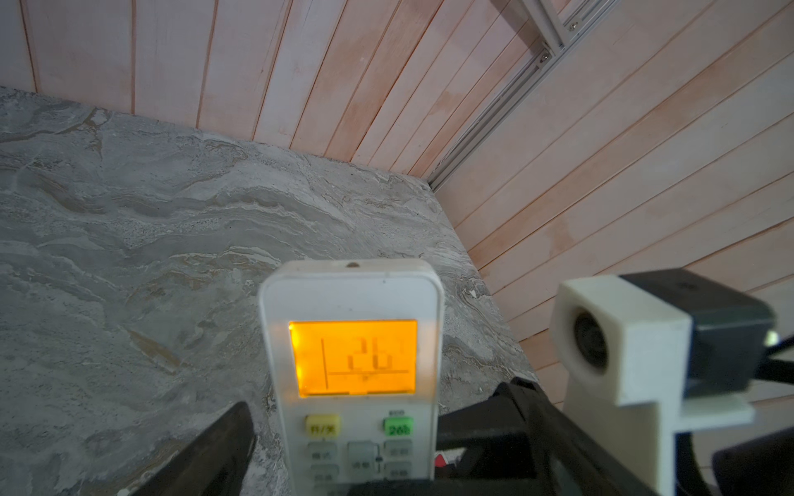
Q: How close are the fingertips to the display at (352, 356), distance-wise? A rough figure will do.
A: 3 centimetres in a straight line.
